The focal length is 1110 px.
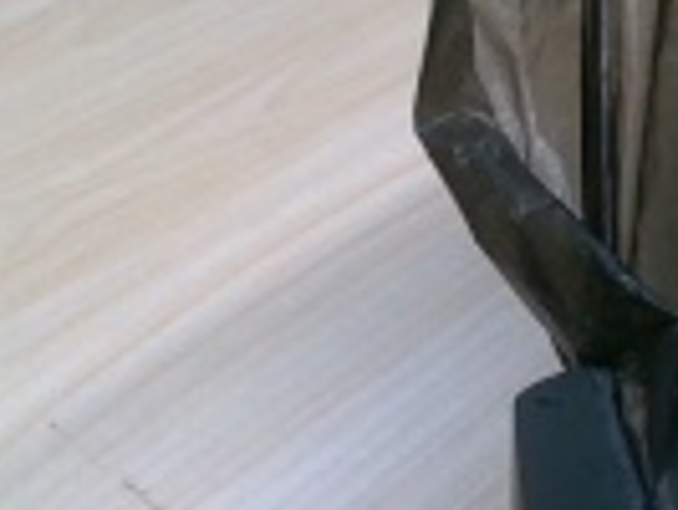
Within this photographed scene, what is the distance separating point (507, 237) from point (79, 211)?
21.4 cm

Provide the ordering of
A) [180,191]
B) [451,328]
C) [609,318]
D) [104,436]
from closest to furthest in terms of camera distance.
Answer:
[609,318] → [104,436] → [451,328] → [180,191]

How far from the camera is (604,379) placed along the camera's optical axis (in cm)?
11.3

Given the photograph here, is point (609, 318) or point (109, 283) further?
point (109, 283)

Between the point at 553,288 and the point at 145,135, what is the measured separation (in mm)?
247

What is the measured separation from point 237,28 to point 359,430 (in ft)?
0.590

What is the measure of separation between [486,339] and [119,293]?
100mm

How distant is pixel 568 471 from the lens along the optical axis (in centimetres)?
8.8

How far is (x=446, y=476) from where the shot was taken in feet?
0.872

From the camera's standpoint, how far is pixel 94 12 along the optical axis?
0.407 meters

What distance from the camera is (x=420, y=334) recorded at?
0.987ft

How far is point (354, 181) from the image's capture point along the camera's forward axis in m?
0.346

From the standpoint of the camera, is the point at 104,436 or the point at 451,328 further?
the point at 451,328

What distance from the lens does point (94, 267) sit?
31.7 centimetres

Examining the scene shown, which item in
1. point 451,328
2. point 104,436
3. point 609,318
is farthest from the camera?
point 451,328

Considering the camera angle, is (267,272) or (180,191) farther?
(180,191)

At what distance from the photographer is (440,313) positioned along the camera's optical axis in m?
0.306

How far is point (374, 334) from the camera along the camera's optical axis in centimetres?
30.0

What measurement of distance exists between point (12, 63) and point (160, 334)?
5.13 inches

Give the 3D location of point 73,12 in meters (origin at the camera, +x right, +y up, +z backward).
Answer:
(-0.088, 0.081, -0.406)

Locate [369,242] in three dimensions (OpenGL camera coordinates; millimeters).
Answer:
(10, 3, -326)

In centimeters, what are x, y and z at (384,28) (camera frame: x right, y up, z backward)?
(1.8, 8.0, -40.7)

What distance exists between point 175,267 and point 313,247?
3.9cm
